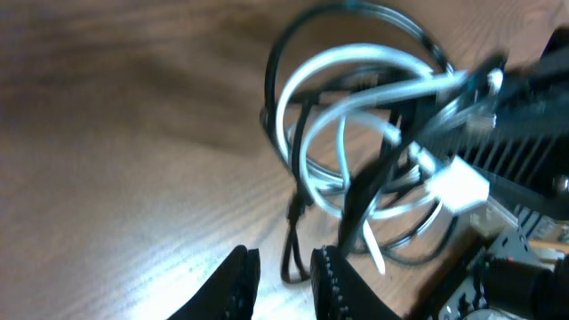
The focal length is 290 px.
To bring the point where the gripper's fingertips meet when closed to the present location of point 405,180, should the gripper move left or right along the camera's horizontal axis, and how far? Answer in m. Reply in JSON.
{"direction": "right", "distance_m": 0.061}

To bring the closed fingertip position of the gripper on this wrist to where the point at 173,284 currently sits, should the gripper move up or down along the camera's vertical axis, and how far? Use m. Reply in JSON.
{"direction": "down", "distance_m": 0.070}

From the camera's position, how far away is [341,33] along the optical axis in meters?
0.333

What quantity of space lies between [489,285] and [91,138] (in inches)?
17.86

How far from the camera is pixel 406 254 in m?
0.351

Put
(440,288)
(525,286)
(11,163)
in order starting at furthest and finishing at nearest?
(440,288)
(525,286)
(11,163)

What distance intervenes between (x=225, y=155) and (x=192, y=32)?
0.116 metres

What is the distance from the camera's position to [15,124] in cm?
20.4

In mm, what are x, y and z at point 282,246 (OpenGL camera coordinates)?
(-4, -85, -284)

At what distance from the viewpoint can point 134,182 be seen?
0.233 m

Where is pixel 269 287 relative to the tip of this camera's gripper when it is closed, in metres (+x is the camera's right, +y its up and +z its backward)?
(-0.015, -0.088, -0.180)

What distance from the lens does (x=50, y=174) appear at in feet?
0.691

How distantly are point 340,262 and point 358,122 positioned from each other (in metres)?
0.264

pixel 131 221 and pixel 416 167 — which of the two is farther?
pixel 131 221

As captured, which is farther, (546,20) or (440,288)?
(546,20)

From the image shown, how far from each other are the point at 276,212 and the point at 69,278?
0.170m

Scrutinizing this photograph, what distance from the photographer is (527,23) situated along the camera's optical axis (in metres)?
0.513

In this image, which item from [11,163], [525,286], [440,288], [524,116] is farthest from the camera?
[440,288]

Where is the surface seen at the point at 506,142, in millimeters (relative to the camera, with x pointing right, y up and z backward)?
(96, 8, -125)

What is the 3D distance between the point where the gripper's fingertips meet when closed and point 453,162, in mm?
93

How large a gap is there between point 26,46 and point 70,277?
0.173 metres

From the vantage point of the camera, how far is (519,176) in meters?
0.131

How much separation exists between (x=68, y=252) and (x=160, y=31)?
0.192 meters

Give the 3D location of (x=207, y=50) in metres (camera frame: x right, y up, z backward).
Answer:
(-0.073, 0.102, -0.266)

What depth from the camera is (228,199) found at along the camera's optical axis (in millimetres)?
265

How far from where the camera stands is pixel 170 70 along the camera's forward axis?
0.251 meters
